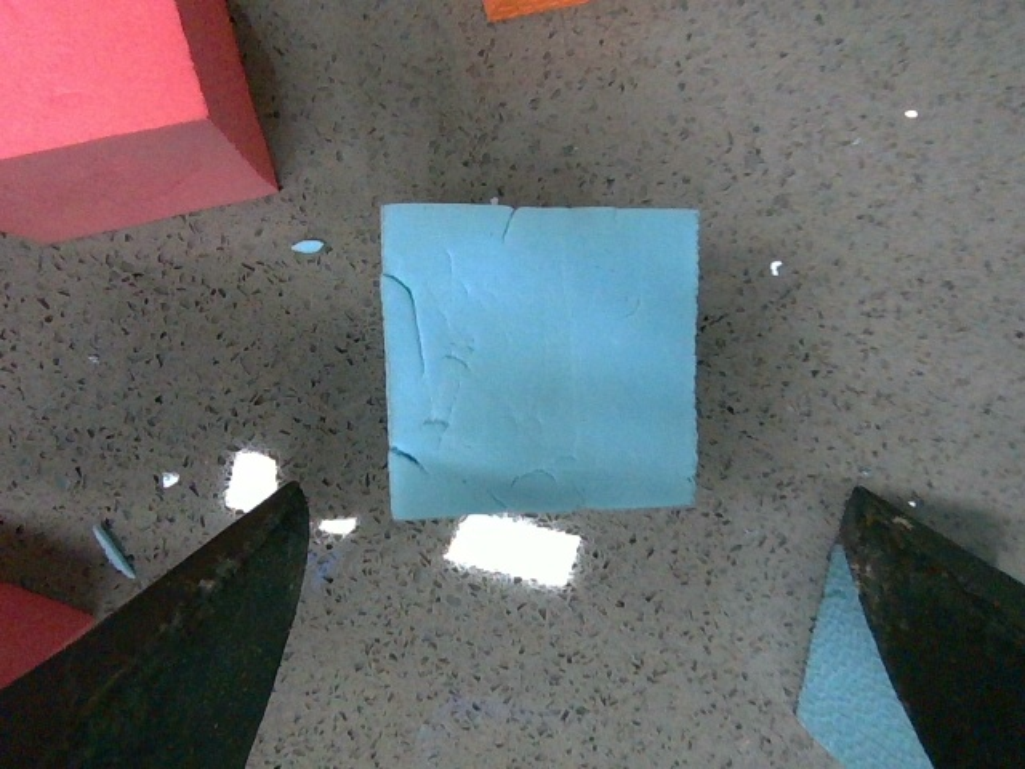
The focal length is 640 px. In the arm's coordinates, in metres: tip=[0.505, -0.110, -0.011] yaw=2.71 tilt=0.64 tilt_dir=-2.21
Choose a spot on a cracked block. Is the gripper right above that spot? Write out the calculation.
Cracked block: pixel (542, 380)
Where the gripper would land: (546, 500)
Gap right in the picture ≈ -0.002 m
Gap up in the picture ≈ 0.023 m
Picture right, in the arm's axes = (cos(yaw), sin(yaw)) = (cos(2.71), sin(2.71)) = (-0.908, 0.418)
Picture up, in the arm's axes = (-sin(yaw), cos(yaw)) = (-0.418, -0.908)
Move = gap right · picture right + gap up · picture up = -0.002 · (-0.908, 0.418) + 0.023 · (-0.418, -0.908) = (-0.008, -0.022) m
New position = tip + move = (0.505, -0.110) + (-0.008, -0.022) = (0.497, -0.132) m
Length of the move = √((-0.008)² + (-0.022)²) = 0.023 m
Lined up (within 0.02 m)? 0.023 ≥ 0.02, so no
